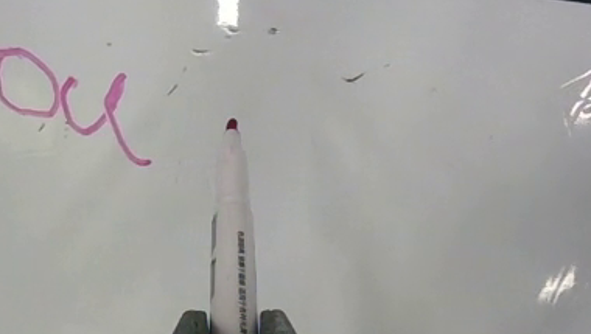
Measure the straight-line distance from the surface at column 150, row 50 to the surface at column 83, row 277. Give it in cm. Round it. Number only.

10

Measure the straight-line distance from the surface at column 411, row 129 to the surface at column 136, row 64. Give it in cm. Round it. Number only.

10

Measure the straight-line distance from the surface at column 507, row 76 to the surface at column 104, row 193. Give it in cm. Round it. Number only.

15

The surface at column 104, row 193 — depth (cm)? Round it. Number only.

26

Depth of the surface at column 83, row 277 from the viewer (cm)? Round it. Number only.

28

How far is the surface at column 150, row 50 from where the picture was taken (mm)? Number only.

241

